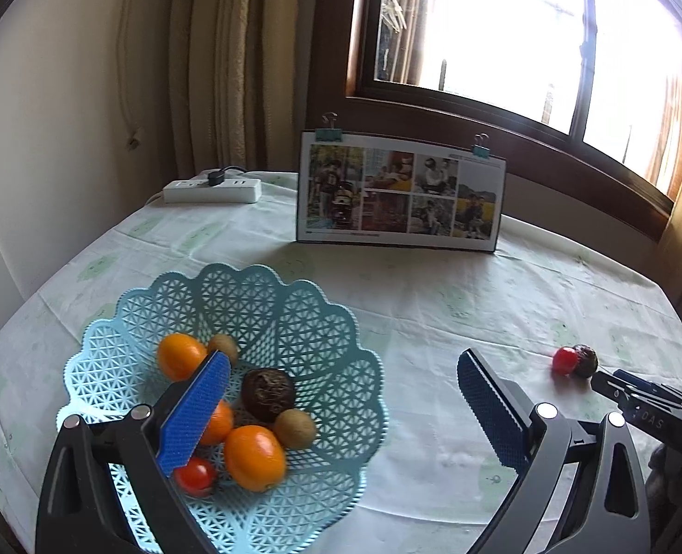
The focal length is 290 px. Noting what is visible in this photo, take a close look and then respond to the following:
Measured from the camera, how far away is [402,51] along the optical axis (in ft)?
2.27

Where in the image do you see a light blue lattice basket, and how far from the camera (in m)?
(298, 320), 0.215 m

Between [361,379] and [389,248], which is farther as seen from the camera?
[389,248]

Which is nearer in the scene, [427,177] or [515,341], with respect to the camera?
[515,341]

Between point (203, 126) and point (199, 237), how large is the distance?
1.664 feet

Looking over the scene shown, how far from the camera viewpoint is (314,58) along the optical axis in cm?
62.0

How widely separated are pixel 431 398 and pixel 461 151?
0.31 m

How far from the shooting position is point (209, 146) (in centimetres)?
68.5

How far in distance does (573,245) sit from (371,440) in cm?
53.4

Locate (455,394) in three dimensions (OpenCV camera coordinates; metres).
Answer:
(0.093, 0.096, 0.204)

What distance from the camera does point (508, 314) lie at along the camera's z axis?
282 mm

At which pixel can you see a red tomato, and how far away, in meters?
[195,476], 0.118 meters

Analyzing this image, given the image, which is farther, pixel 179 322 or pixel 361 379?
pixel 179 322

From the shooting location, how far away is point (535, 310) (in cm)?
29.0

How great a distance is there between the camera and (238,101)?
57.8cm

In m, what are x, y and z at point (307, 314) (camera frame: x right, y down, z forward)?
(-0.025, 0.028, 0.212)

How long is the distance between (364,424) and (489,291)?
0.808 ft

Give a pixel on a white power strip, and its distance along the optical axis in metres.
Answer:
[213, 190], 0.434 metres

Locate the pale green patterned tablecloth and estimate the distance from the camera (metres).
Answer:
(436, 303), 0.290 metres

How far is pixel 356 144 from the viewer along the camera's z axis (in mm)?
324

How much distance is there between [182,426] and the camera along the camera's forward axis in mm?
67

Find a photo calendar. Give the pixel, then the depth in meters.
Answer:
(400, 192), 0.349 meters

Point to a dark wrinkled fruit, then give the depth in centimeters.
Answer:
[268,394], 17.0 centimeters
